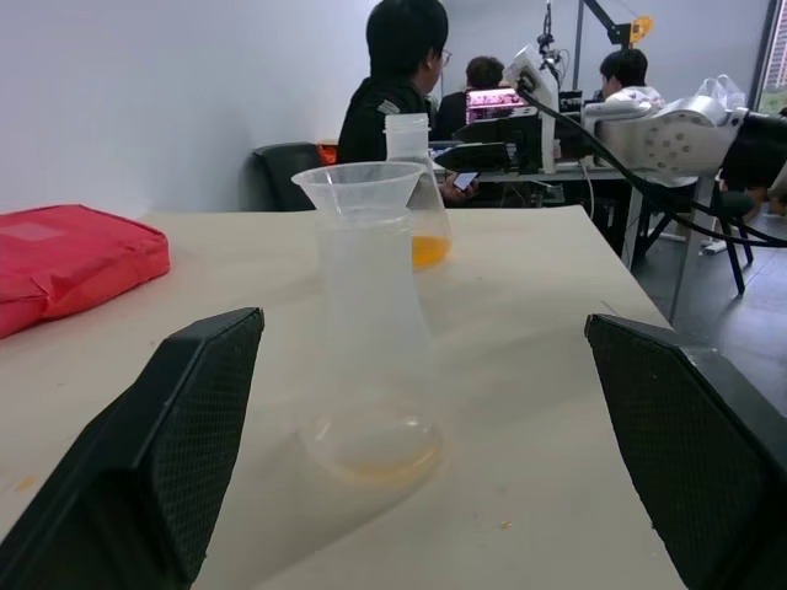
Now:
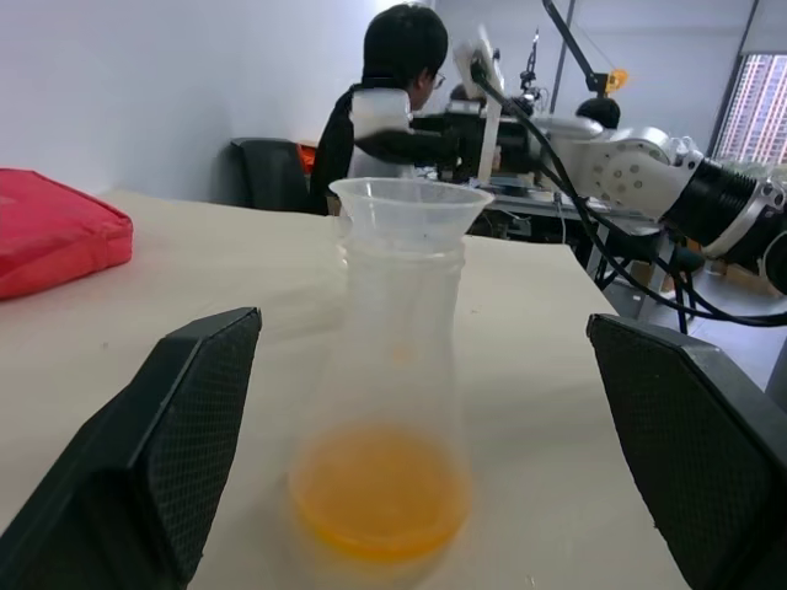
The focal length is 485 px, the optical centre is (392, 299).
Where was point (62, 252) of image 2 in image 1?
[110, 271]
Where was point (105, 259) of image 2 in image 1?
[147, 273]
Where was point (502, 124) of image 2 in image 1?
moved
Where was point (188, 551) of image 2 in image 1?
on the gripper
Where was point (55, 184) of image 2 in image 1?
[99, 213]
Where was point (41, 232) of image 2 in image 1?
[90, 255]
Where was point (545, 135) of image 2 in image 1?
moved
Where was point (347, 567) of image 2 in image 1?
[355, 496]
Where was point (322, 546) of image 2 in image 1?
[335, 482]
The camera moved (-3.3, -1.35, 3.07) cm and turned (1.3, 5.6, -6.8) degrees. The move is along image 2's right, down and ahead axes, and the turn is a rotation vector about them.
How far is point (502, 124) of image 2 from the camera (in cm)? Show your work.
Match in image 1: it moved, so can't triangulate
Depth by eye ≈ 36.0 cm
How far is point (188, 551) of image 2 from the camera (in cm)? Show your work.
Match in image 1: it moves with the camera, so can't triangulate
Depth by eye ≈ 6.7 cm
